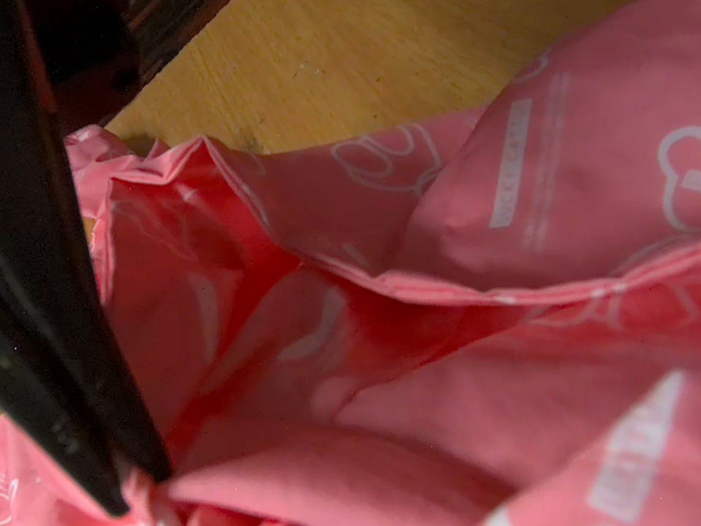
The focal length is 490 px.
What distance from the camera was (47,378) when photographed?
2.36 inches

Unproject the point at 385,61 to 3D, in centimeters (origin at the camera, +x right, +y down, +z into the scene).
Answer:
(1.7, -11.0, 31.1)

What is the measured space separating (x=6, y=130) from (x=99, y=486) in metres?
0.049

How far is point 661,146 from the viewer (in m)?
0.136

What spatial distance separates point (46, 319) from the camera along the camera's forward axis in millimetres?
57

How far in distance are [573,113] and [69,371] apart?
0.462 feet

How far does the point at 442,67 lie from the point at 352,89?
5.4 centimetres

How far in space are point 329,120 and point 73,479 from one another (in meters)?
0.268

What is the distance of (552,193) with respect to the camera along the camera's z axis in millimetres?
142

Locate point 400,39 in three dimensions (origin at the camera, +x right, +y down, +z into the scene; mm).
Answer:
(25, -122, 315)

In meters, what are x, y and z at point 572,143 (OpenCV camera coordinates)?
(0.056, -0.028, 0.147)

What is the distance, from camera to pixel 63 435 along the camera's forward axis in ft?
0.203

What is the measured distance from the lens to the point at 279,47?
37.7 cm

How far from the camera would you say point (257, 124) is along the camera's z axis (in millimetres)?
340

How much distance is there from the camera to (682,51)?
0.145 m

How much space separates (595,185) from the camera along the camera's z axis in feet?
0.452
